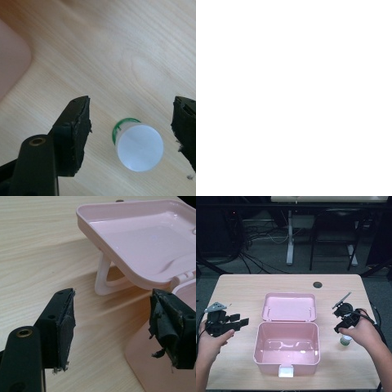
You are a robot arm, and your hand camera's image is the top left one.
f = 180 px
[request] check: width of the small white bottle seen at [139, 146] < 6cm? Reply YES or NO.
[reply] YES
